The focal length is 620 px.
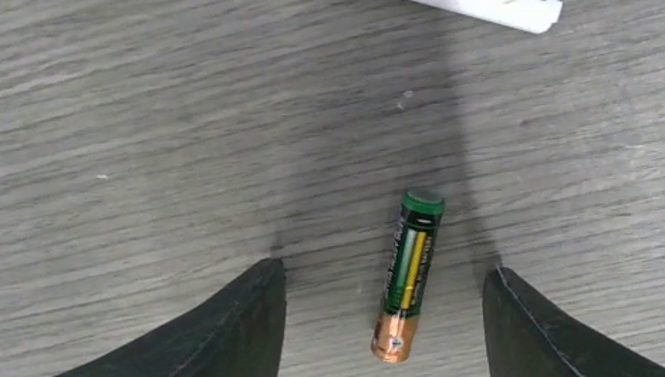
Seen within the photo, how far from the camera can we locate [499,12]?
0.124m

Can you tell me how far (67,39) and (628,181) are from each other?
12.9 cm

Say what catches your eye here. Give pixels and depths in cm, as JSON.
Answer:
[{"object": "battery", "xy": [408, 276], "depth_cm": 14.4}]

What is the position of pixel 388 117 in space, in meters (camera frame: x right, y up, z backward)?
(0.013, 0.016, -0.138)

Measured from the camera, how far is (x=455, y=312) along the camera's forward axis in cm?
15.2

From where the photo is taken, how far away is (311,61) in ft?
0.445

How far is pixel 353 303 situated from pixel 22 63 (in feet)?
0.306

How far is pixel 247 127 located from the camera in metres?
0.142

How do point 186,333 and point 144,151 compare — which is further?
point 144,151

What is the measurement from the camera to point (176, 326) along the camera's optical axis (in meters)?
0.105

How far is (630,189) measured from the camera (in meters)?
0.136

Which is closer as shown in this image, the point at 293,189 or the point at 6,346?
the point at 293,189

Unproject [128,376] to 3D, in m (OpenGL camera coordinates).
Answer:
(-0.027, -0.025, -0.083)

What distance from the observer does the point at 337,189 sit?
14.5 centimetres

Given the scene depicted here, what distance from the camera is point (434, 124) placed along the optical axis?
137mm

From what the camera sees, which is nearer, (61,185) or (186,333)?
(186,333)

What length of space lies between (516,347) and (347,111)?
6.3 cm

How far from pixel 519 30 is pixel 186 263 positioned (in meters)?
0.096
